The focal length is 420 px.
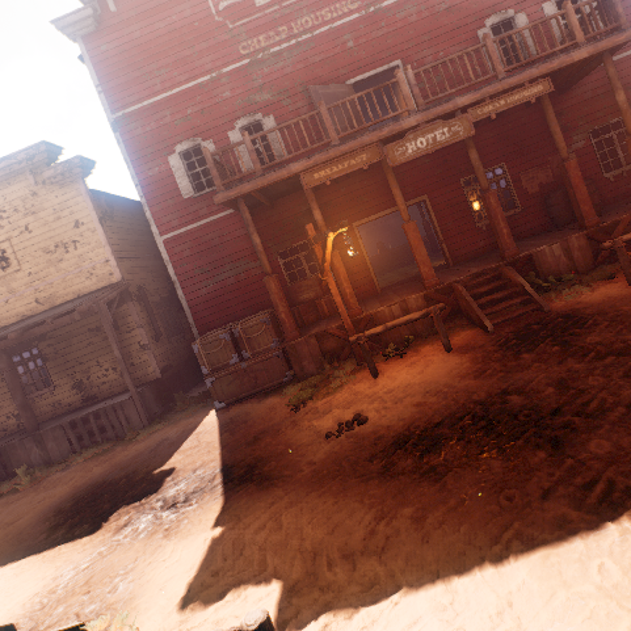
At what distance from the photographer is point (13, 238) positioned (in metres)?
13.4

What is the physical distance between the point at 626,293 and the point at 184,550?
315 inches

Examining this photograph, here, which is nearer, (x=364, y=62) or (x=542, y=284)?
(x=542, y=284)

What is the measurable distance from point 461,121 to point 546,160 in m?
4.72

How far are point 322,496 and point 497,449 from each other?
6.51 ft

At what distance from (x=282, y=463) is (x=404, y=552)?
114 inches

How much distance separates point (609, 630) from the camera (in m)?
2.39

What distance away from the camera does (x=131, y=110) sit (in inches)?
498

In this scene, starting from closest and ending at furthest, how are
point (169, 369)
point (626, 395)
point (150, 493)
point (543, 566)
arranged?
point (543, 566), point (626, 395), point (150, 493), point (169, 369)

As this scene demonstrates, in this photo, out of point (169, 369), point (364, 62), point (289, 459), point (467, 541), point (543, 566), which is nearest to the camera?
point (543, 566)

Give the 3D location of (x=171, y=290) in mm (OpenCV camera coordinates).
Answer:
(-5494, -1031, 16364)

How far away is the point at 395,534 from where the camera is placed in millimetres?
3845

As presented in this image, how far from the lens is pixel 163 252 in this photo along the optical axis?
13.2 metres

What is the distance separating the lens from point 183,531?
546 centimetres

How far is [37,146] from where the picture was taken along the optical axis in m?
12.6

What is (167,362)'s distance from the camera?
1426 cm

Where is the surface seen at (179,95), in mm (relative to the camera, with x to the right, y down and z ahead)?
(-4143, -6760, 12450)

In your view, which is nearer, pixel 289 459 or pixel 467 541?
pixel 467 541

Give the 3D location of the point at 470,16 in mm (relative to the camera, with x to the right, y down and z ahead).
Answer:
(4595, -8870, 11467)

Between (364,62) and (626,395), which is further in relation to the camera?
(364,62)

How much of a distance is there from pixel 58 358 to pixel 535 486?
1425cm

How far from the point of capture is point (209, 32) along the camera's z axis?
1214cm

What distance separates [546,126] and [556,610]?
12.9 m
